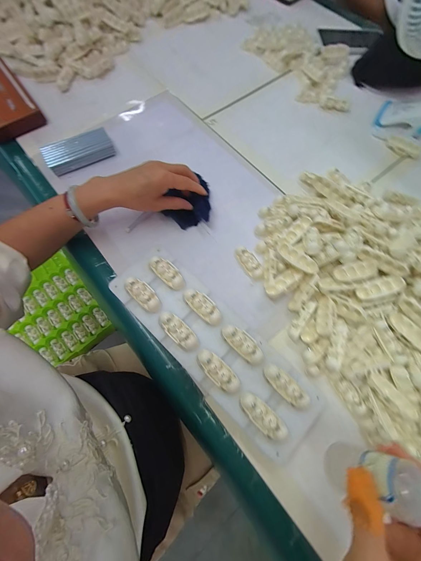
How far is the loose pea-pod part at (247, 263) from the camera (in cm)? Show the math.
Edges: (238, 248), (261, 279)
Real span ≈ 6.1 cm
Apparent span = sqrt((261 - 238)^2 + (279 - 248)^2) = 39 px
Focal length ≈ 240 px
Depth = focal length * real span / apparent span = 240 * 6.1 / 39 = 37.5 cm
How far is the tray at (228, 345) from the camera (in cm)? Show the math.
Edges: (130, 268), (304, 436)
Real span ≈ 32.5 cm
Apparent span = sqrt((304 - 130)^2 + (436 - 268)^2) = 242 px
Depth = focal length * real span / apparent span = 240 * 32.5 / 242 = 32.2 cm
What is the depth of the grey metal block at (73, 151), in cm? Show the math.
Edges: (45, 164), (111, 140)
Real span ≈ 12.8 cm
Apparent span = sqrt((111 - 45)^2 + (164 - 140)^2) = 70 px
Depth = focal length * real span / apparent span = 240 * 12.8 / 70 = 43.9 cm
